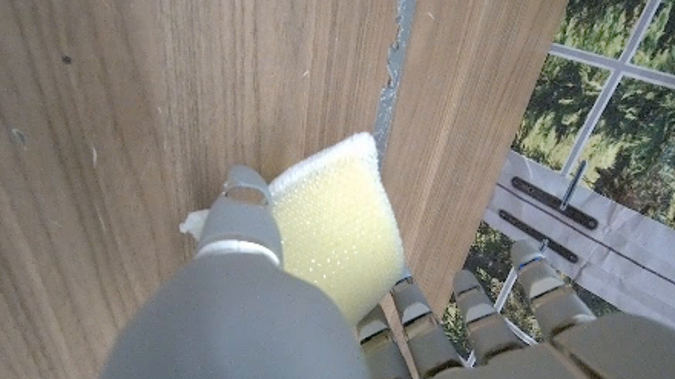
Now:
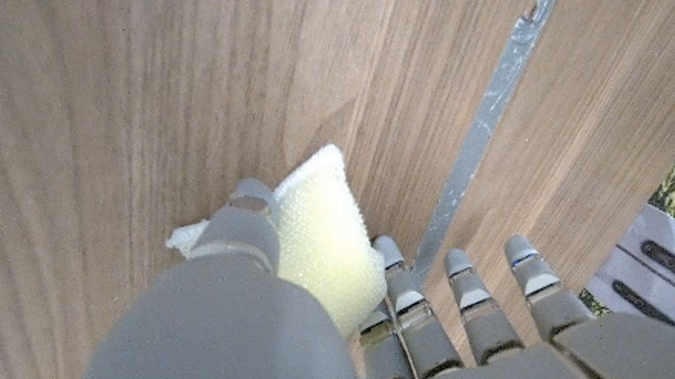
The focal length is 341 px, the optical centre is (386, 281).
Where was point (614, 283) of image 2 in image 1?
[499, 211]
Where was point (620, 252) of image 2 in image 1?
[499, 188]
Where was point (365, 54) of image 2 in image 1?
[297, 144]
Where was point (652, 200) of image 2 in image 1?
[513, 146]
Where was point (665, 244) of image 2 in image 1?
[524, 178]
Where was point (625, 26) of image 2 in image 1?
[453, 60]
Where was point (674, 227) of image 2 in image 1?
[528, 165]
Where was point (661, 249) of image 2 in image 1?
[523, 181]
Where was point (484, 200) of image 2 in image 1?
[389, 191]
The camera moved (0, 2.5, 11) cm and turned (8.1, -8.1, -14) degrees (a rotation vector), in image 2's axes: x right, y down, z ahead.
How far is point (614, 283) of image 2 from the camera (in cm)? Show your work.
Same point in image 1: (499, 211)
Lens distortion: small
Without the rotation = (499, 211) rotated by (-8.1, 8.1, 14) degrees = (562, 294)
Shift in x = 562 − 614 = -52 px
Pixels from centre = 562 − 386 = 176 px
Depth = (focal length × move right − pixels from centre × move ahead) ÷ shift = (341 × 0 − 176 × 11) ÷ (-52) = (0 − 1936) ÷ (-52) = -1936 ÷ (-52) = 37.2 cm
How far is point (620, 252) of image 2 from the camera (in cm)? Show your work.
Same point in image 1: (499, 188)
Lens distortion: small, but non-square pixels can throw off triangulation
Depth ≈ 36.5 cm
